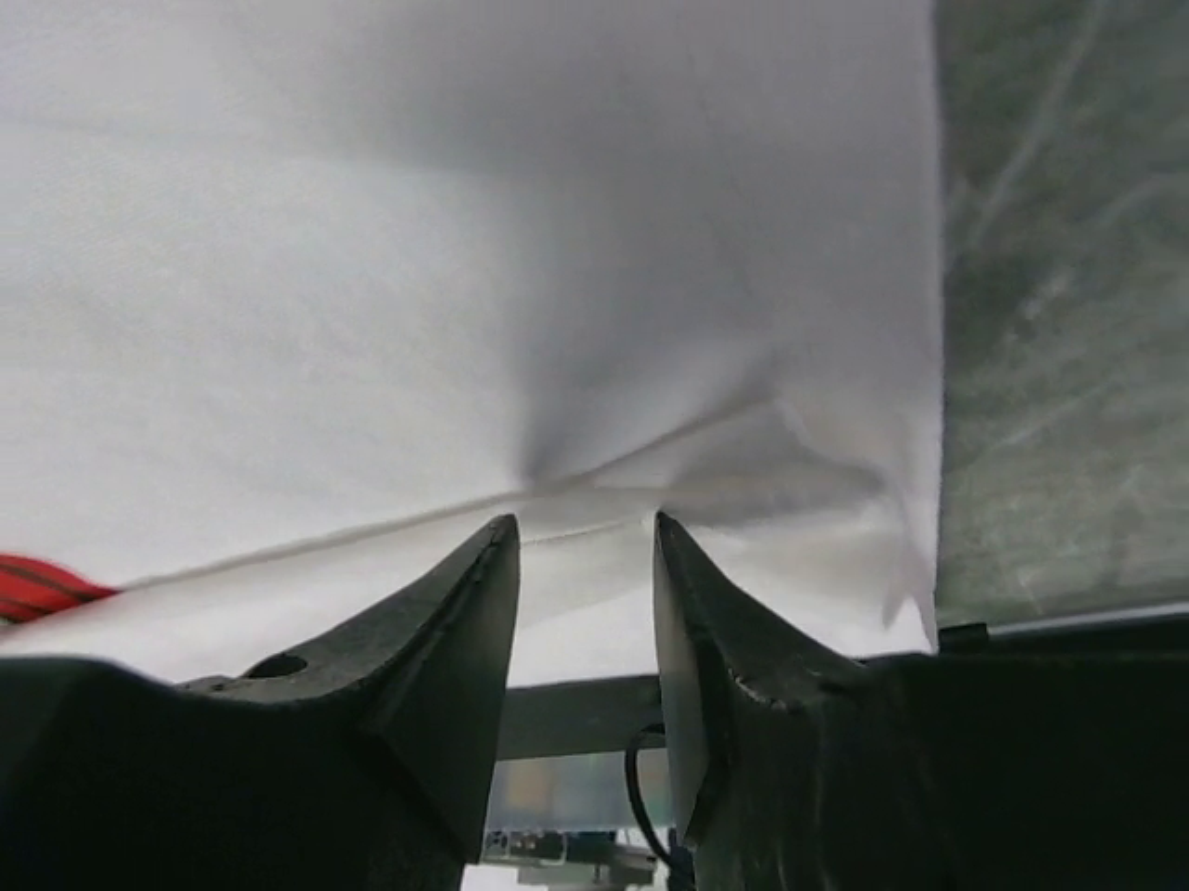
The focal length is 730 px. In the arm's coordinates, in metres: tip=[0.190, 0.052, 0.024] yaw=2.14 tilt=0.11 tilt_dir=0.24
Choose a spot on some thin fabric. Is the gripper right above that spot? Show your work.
Thin fabric: at (368, 277)
Spot straight below the gripper: (586, 483)
Error right in the image ≈ -0.030 m
Error up in the image ≈ 0.059 m
Image right, in the arm's axes = (cos(yaw), sin(yaw)) = (cos(2.14), sin(2.14)) = (-0.539, 0.842)
Image up, in the arm's axes = (-sin(yaw), cos(yaw)) = (-0.842, -0.539)
Move = error right × image right + error up × image up = -0.030 × (-0.539, 0.842) + 0.059 × (-0.842, -0.539) = (-0.034, -0.057) m
Target = tip + move = (0.190, 0.052) + (-0.034, -0.057) = (0.156, -0.005) m
Length of the move = √((-0.034)² + (-0.057)²) = 0.066 m
Lined up (within 0.02 m)? 0.066 ≥ 0.02, so no
